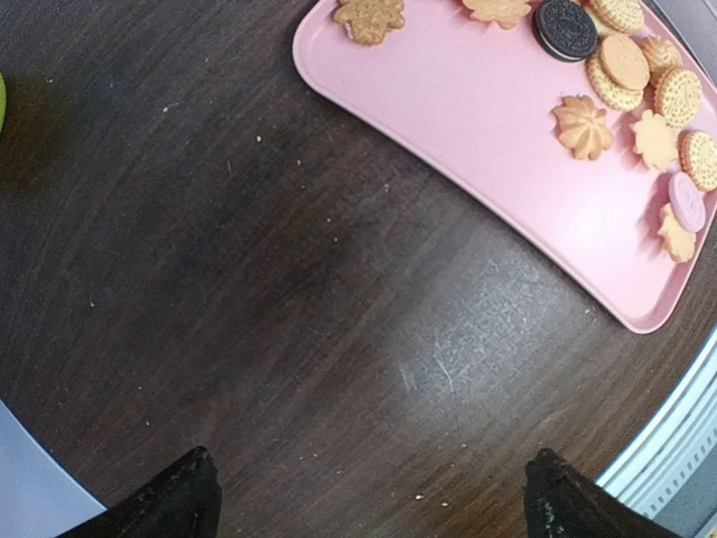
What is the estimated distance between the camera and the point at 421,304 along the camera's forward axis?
0.212m

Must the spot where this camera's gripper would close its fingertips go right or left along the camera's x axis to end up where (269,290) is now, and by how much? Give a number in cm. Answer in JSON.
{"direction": "left", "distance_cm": 5.6}

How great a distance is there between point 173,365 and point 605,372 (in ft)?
0.955

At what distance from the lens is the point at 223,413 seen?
0.213 meters

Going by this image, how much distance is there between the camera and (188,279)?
0.201 m

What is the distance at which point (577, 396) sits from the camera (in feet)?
0.751

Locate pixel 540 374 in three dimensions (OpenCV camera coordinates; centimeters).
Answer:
(11.2, 6.1, 22.4)

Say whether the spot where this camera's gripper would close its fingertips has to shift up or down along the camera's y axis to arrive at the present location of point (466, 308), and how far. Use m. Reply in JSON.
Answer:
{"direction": "up", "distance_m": 0.037}

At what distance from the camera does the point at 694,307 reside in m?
0.228

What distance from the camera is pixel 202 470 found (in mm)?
85

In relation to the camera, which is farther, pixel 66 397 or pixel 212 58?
pixel 66 397

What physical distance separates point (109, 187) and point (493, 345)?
0.256 meters

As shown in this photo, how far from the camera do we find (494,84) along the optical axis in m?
0.193

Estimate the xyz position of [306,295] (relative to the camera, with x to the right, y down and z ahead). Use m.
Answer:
(-0.034, 0.008, 0.207)

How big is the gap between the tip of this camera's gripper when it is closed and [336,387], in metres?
0.124

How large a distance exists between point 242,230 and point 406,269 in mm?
93

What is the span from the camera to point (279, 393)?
213 mm

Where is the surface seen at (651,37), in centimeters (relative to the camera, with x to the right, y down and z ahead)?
(20.2, -17.3, 17.7)

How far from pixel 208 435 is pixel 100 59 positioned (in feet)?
0.850

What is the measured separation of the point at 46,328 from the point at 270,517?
0.209m

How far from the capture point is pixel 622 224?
0.211m

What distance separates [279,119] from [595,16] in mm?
223

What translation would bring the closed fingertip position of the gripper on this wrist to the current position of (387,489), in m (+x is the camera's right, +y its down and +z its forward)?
(0.012, 0.087, 0.135)

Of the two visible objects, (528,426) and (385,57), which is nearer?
(385,57)
